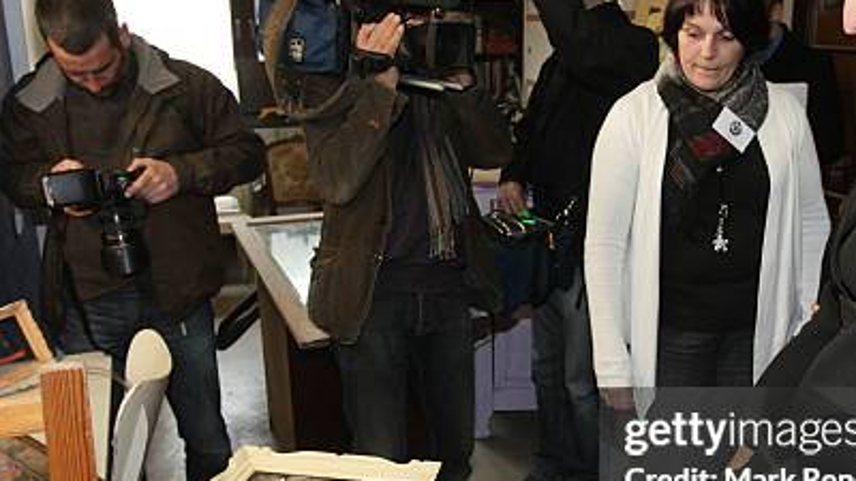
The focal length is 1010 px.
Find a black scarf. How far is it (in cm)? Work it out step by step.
Position in the image: (700, 133)
Opposite edges: (664, 221), (747, 58)
Size in the image = sqrt((747 - 664)^2 + (221 - 58)^2) = 183 px
Actual size ≈ 37.7 cm
Depth = focal length * actual size / size in the image = 1010 * 37.7 / 183 = 208.1 cm
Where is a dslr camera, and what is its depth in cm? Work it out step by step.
Position in the image: (105, 210)
Opposite edges: (69, 169), (146, 266)
Size in the image = sqrt((146 - 69)^2 + (266 - 169)^2) = 124 px
Actual size ≈ 29.2 cm
Depth = focal length * actual size / size in the image = 1010 * 29.2 / 124 = 237.8 cm
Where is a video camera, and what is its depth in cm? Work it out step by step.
Position in the image: (362, 5)
Opposite edges: (260, 16), (459, 3)
Size in the image = sqrt((459 - 260)^2 + (16 - 3)^2) = 199 px
Actual size ≈ 43.1 cm
Depth = focal length * actual size / size in the image = 1010 * 43.1 / 199 = 218.7 cm
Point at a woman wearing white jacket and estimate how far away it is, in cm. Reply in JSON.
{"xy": [688, 272], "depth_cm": 215.2}
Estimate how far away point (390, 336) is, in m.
2.420
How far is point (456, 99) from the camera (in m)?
2.393
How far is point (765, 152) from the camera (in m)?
2.119
